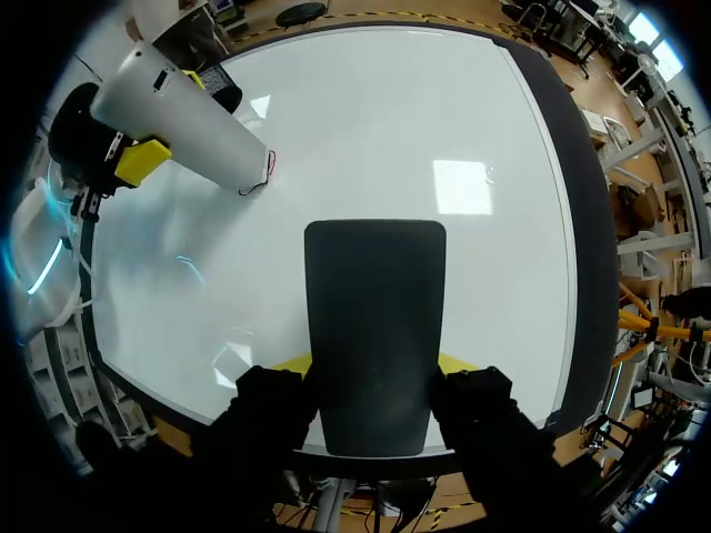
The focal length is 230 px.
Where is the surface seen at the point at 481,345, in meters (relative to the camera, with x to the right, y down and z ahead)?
(0.106, 0.074, 0.194)

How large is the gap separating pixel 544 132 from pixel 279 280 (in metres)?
0.36

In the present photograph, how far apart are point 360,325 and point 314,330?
16 millimetres

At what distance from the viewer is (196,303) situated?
21.2cm

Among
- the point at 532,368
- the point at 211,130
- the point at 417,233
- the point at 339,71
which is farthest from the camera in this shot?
the point at 339,71

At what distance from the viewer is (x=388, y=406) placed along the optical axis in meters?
0.08

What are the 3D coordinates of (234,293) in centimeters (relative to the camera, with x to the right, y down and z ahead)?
(-13.7, 2.7, 20.9)

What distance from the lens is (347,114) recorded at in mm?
212

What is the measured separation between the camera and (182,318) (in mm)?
212

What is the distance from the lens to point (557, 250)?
193 millimetres

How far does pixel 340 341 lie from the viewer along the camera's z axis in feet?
0.26

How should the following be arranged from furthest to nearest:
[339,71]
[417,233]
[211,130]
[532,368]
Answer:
[339,71] → [532,368] → [211,130] → [417,233]

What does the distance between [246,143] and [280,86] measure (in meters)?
0.15

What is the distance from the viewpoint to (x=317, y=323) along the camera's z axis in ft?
0.26

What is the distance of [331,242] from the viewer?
0.08 m

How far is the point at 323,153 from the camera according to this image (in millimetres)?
211

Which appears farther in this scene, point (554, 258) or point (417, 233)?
point (554, 258)

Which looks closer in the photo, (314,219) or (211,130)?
(211,130)

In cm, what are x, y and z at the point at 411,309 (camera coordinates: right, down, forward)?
(1.4, 1.4, 7.8)

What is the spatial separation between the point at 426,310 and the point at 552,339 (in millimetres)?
221

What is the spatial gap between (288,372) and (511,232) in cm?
21.9

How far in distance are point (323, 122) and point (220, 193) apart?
0.456 feet

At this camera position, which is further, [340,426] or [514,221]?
[514,221]
